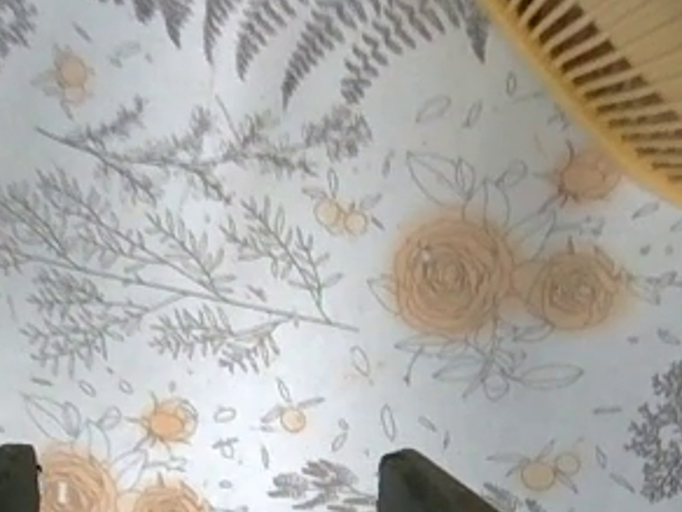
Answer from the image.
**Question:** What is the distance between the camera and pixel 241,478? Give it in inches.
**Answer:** Roughly 14.9 in.

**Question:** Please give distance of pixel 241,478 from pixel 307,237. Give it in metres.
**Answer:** Roughly 0.095 m.

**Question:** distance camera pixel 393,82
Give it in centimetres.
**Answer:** Roughly 35.3 cm.

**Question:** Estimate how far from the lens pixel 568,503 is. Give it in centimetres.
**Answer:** Roughly 36.6 cm.

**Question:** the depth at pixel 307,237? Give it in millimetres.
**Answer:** Roughly 363 mm.

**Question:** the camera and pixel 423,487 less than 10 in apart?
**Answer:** Yep.

